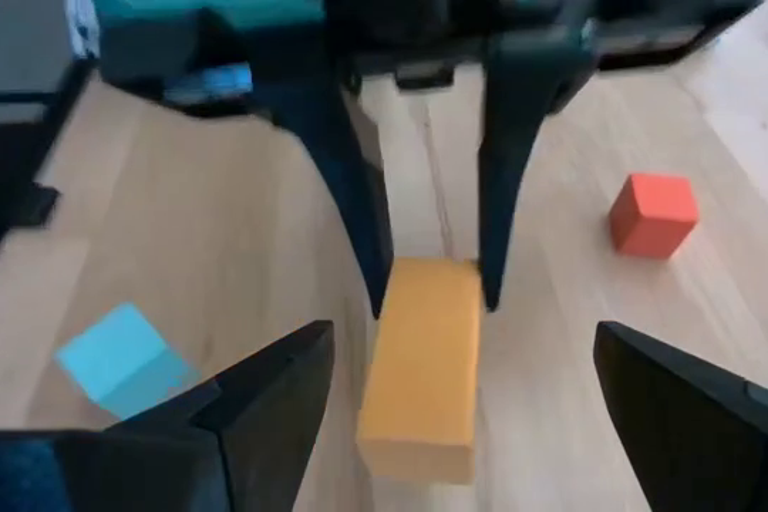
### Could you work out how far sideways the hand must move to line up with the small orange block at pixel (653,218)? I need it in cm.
Right 10.0 cm

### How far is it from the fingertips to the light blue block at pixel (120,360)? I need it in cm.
13.9 cm

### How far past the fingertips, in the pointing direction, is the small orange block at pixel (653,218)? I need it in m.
0.117 m

